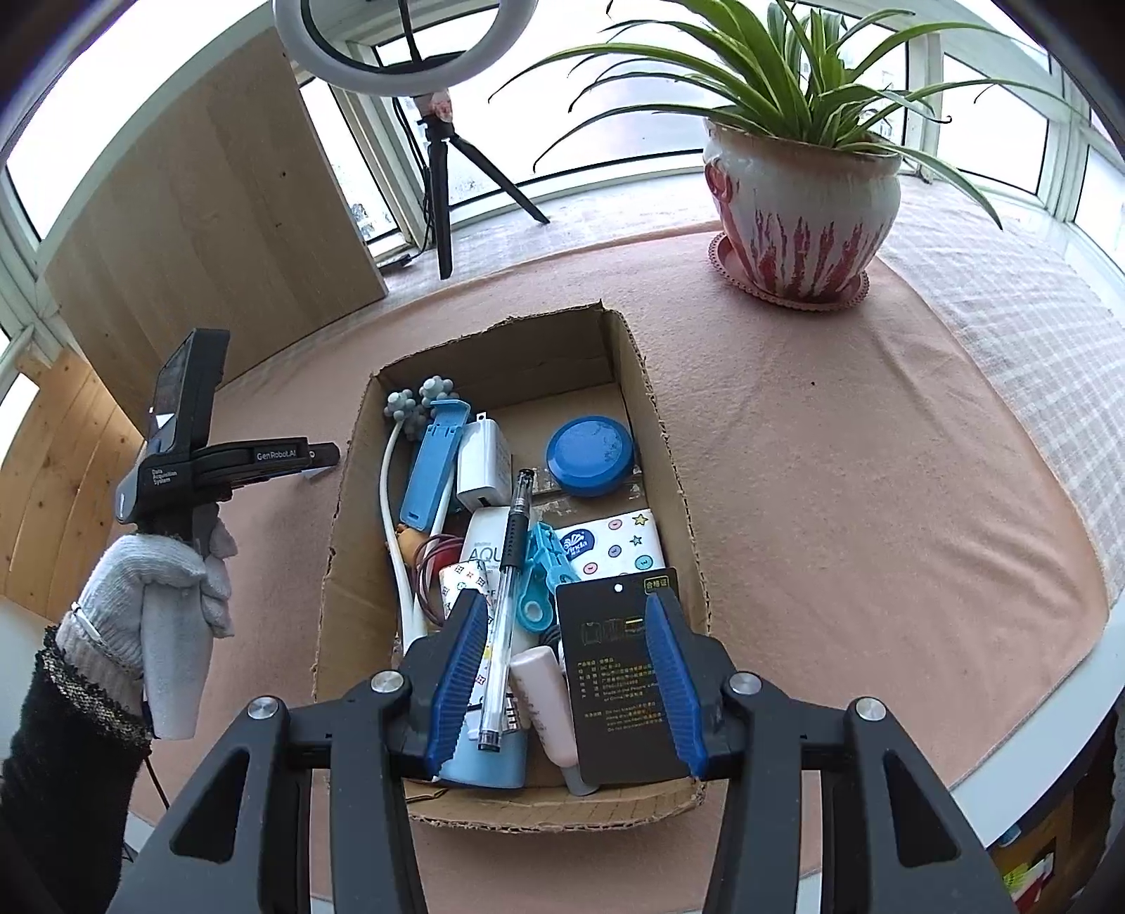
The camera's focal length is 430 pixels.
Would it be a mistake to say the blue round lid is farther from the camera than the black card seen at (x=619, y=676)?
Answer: No.
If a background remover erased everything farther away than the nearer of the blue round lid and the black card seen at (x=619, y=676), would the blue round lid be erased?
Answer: Yes.
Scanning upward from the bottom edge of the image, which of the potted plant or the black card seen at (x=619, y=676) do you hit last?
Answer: The potted plant.
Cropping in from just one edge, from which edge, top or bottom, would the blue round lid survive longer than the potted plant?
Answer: Top.
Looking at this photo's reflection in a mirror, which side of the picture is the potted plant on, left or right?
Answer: Left.
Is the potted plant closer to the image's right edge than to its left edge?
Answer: Yes.
